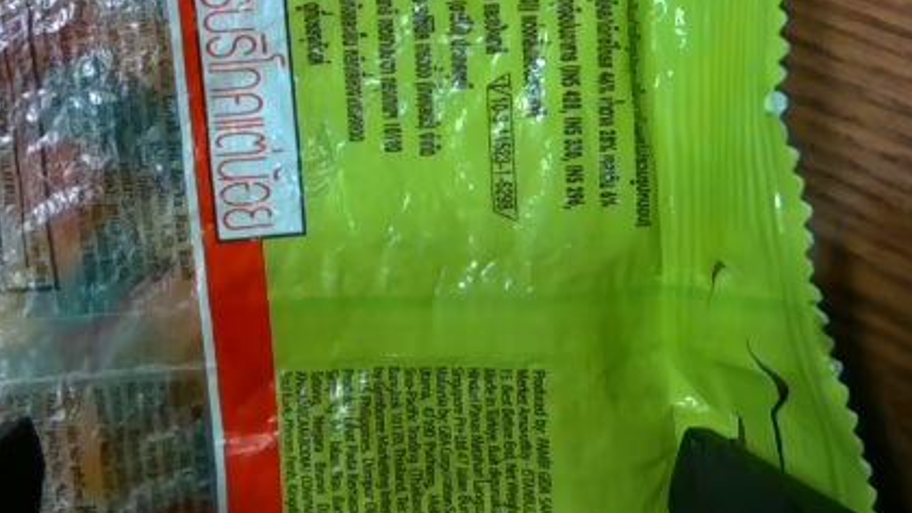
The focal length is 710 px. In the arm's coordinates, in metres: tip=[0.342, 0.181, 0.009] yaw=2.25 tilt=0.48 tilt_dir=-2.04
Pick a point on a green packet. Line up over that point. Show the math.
Green packet: pixel (302, 203)
Spot straight below the gripper: (354, 461)
Offset right in the picture ~ -0.006 m
Offset up in the picture ~ 0.034 m
Picture right, in the arm's axes = (cos(yaw), sin(yaw)) = (cos(2.25), sin(2.25)) = (-0.628, 0.778)
Picture up, in the arm's axes = (-sin(yaw), cos(yaw)) = (-0.778, -0.628)
Move = offset right * picture right + offset up * picture up = -0.006 * (-0.628, 0.778) + 0.034 * (-0.778, -0.628) = (-0.023, -0.026) m
New position = tip + move = (0.342, 0.181) + (-0.023, -0.026) = (0.319, 0.155) m
Distance to move = sqrt((-0.023)**2 + (-0.026)**2) = 0.035 m
Lined up to begin with (within 0.02 m)? 0.035 >= 0.02, so no
